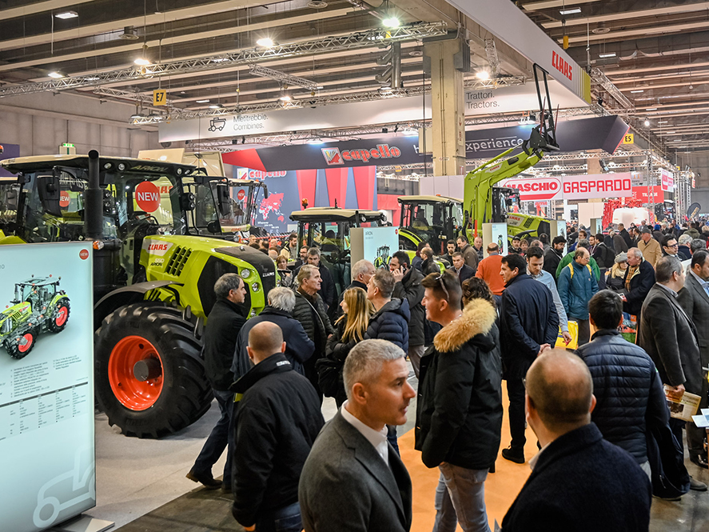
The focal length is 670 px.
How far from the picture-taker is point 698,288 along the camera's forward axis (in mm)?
5205

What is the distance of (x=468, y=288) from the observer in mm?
4023

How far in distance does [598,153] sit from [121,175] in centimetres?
2153

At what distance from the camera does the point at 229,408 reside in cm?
476

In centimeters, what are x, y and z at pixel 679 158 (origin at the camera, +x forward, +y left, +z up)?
(4917, -2390, 787)

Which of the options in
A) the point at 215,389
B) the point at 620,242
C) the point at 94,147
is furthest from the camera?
the point at 94,147

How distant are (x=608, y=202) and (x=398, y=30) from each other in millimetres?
16261

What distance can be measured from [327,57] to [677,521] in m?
16.1

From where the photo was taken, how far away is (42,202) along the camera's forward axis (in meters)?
5.85

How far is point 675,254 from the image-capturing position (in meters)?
8.42

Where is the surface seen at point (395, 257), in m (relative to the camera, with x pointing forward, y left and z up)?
(8.46, -0.52, 0.11)

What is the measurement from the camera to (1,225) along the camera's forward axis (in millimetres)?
6987

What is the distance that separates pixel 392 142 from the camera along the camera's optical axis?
70.6 feet

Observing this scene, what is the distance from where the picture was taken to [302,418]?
9.23 ft

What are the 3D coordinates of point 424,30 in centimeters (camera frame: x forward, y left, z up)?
(1230, -129, 432)

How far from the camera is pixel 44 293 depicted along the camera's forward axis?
3.88 m

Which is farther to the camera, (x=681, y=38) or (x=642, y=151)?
(x=642, y=151)

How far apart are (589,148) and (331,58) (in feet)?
26.0

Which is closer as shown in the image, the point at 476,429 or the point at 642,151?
the point at 476,429

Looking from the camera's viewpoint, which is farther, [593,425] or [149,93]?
[149,93]

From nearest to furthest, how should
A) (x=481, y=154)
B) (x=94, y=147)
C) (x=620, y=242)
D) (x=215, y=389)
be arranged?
1. (x=215, y=389)
2. (x=620, y=242)
3. (x=481, y=154)
4. (x=94, y=147)

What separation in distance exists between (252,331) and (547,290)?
115 inches

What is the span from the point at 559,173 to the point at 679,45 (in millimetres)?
27047
